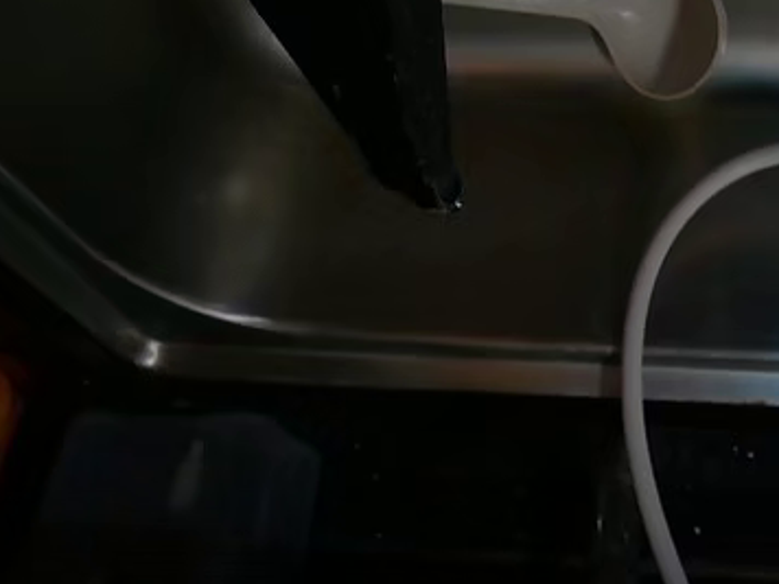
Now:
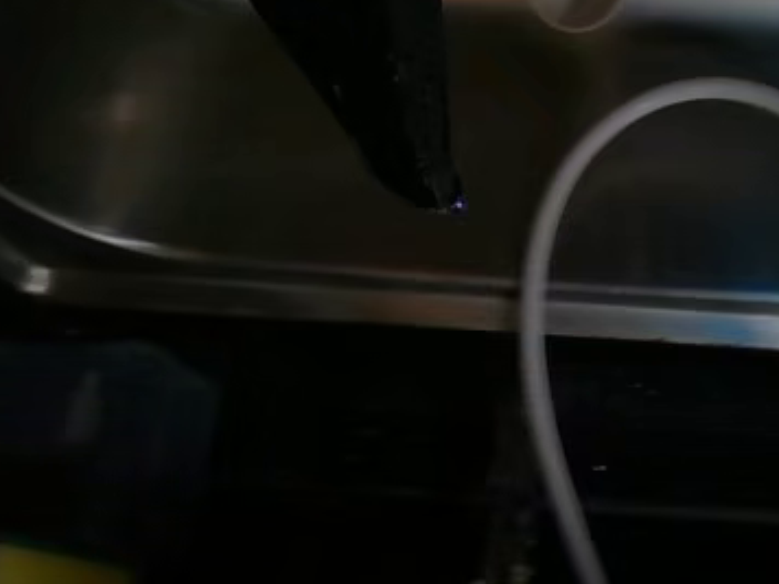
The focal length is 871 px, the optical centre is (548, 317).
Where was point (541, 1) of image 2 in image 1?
[630, 69]
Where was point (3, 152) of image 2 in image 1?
[126, 237]
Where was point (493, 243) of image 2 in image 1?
[590, 310]
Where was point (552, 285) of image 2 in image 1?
[649, 350]
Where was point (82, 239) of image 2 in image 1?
[194, 315]
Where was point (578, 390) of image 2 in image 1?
[676, 453]
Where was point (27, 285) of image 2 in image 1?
[141, 359]
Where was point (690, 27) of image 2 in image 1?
[777, 88]
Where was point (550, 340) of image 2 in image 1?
[647, 405]
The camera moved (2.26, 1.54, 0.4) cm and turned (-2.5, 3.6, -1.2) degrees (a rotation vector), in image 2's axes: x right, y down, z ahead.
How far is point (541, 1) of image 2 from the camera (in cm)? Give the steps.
Match in image 1: (630, 69)
Lens distortion: small
Without the rotation = (630, 69) rotated by (2.5, -3.6, 1.2) degrees = (581, 30)
Shift in x = 581 - 541 = 40 px
Pixels from centre = 581 - 548 = 33 px
Depth = (focal length × move right - pixels from centre × move ahead) / shift = (871 × 2.26 - 33 × 0.4) / 40 = (1968.46 - 13.2) / 40 = 1955.26 / 40 = 48.9 cm
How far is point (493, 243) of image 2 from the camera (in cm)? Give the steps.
Match in image 1: (590, 310)
Lens distortion: small
Without the rotation = (590, 310) rotated by (2.5, -3.6, 1.2) degrees = (536, 272)
Shift in x = 536 - 493 = 43 px
Pixels from centre = 536 - 548 = -12 px
Depth = (focal length × move right - pixels from centre × move ahead) / shift = (871 × 2.26 - (-12) × 0.4) / 43 = (1968.46 - (-4.8)) / 43 = 1973.26 / 43 = 45.9 cm
